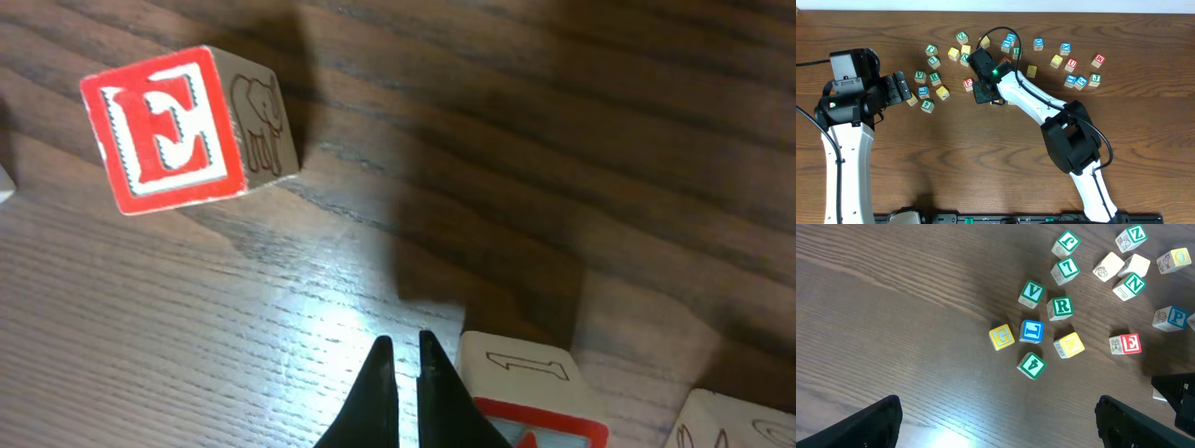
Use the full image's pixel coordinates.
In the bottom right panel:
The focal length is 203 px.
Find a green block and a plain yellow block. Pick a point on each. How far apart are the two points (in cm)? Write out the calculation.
Green block: at (1065, 243), depth: about 32.8 cm
Plain yellow block: at (1070, 345), depth: about 30.5 cm
Gap across the image: about 16.6 cm
Depth gap = 32.8 - 30.5 = 2.3 cm
Total distance = sqrt(gap across the image^2 + depth gap^2) = sqrt(16.6^2 + 2.3^2) = 16.8 cm
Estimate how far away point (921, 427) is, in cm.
30.8
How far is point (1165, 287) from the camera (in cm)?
35.9
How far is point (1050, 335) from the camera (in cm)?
33.7
